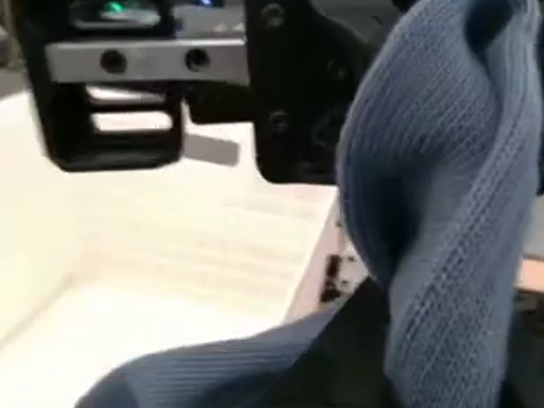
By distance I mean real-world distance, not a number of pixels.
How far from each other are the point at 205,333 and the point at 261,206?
0.442 feet

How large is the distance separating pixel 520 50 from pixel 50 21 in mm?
110

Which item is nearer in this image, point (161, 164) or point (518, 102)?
point (518, 102)

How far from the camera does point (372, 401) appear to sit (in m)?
0.061

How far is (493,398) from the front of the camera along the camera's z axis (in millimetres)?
66

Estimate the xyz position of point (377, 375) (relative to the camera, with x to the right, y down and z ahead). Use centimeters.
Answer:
(1.3, 2.1, 6.7)

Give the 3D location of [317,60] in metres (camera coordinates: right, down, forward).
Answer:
(0.011, -0.034, 0.133)

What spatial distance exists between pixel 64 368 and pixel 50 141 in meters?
0.424

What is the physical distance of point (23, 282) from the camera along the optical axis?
1.803 ft

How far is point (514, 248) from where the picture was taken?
0.073 metres

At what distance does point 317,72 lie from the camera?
0.134 metres

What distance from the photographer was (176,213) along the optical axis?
0.576 m

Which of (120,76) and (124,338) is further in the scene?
(124,338)

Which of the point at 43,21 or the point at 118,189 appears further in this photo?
the point at 118,189

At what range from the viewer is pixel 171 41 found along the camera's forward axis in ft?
0.486

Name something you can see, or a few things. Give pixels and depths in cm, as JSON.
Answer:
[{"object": "cloth", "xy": [433, 313], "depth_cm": 7.0}]

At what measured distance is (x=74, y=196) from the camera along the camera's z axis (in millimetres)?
597

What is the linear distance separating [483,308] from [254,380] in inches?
1.85
